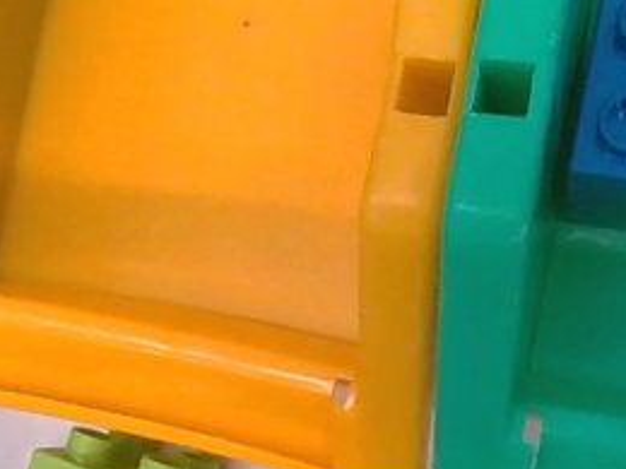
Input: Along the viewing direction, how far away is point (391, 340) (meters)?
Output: I'd estimate 0.131 meters.
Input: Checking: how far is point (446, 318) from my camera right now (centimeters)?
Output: 12.4 centimeters or so.
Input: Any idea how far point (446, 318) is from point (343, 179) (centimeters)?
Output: Approximately 8.0 centimeters.
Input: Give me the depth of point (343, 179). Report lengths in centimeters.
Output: Maybe 20.0 centimeters.
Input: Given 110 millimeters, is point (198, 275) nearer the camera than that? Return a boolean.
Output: False
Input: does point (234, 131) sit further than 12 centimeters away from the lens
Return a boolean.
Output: True
